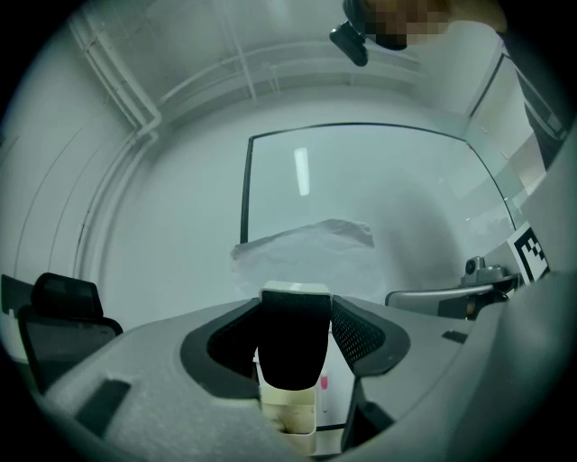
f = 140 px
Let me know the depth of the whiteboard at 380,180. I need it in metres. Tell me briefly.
Roughly 0.316m.

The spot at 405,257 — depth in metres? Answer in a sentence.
It's 0.243m away.

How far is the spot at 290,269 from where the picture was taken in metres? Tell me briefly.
0.259m or so.

